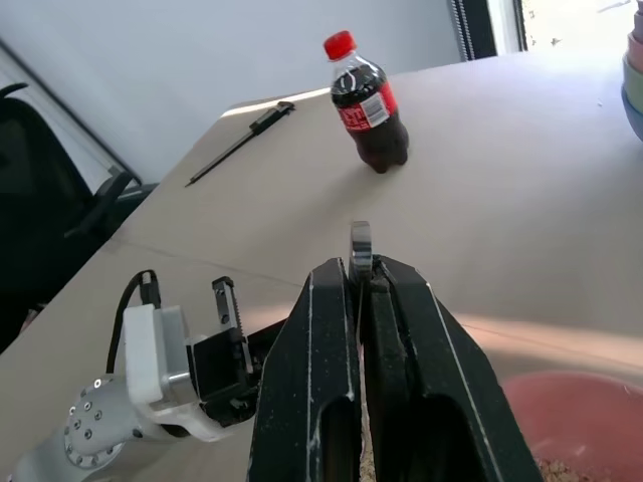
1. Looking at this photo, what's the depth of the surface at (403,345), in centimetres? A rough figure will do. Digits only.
6
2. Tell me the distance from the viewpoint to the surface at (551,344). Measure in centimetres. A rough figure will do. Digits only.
26
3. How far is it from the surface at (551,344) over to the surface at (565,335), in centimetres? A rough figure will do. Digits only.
1
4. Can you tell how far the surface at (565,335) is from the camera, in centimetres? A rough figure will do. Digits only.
26
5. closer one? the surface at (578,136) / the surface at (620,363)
surface at (620,363)
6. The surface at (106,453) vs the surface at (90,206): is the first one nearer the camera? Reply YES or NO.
YES.
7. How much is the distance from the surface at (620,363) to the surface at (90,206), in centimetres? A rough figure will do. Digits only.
113
